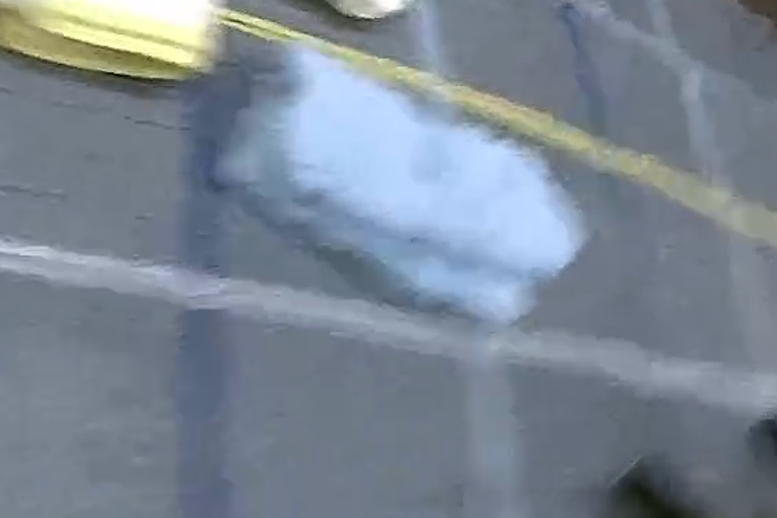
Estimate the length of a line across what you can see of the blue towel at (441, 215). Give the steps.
Physical size ≈ 12.9 cm
Endpoints: (241, 111), (557, 275)
Apparent size = √((557 − 241)² + (275 − 111)²) = 356 px
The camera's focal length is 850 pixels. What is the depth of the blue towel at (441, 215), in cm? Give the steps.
Depth = focal length × physical size / apparent size = 850 × 12.9 / 356 = 30.8 cm
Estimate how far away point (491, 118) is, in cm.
37.8
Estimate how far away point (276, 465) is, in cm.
25.7
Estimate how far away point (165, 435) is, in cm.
24.4
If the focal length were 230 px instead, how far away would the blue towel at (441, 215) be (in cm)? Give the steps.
Depth = focal length × physical size / apparent size = 230 × 12.9 / 356 = 8.3 cm
